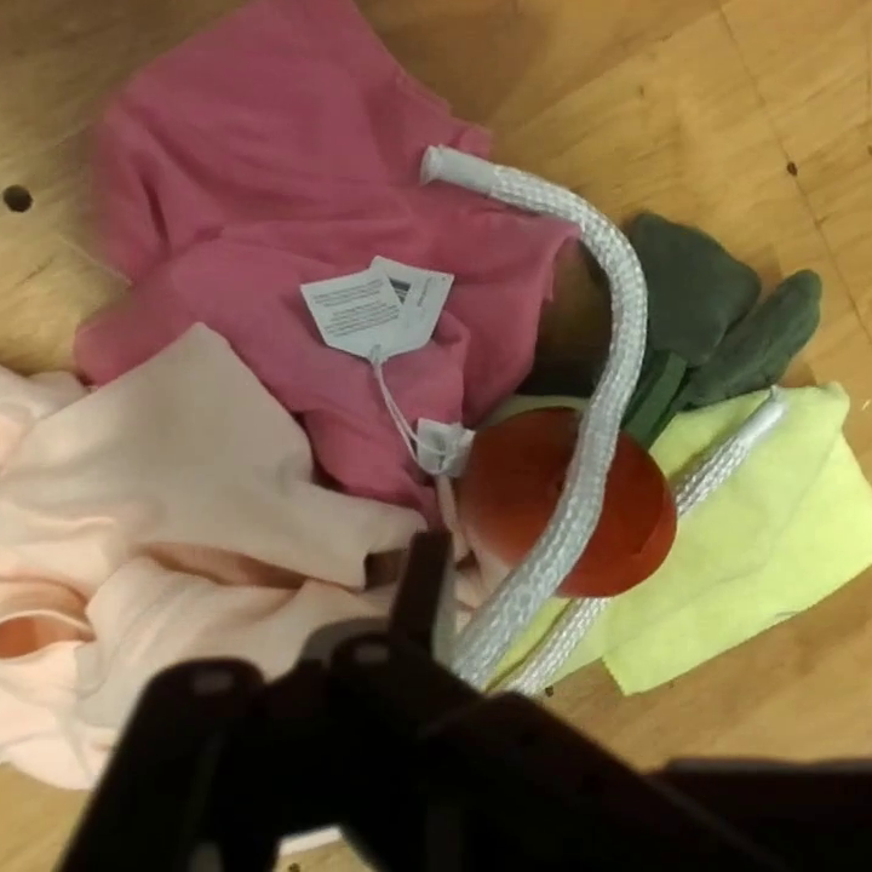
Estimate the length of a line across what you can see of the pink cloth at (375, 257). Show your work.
True size ≈ 17.5 cm
Edges: (95, 138), (538, 326)
Apparent size = √((538 - 95)² + (326 - 138)²) = 481 px
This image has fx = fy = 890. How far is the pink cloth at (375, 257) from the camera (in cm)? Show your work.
Distance from the camera = focal length · true size / apparent size = 890 · 17.5 / 481 = 32.4 cm
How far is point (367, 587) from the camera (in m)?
0.305
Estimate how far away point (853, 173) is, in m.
0.419
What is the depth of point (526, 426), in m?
0.322
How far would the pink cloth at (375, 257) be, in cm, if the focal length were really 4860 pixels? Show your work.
Distance from the camera = focal length · true size / apparent size = 4860 · 17.5 / 481 = 176.8 cm
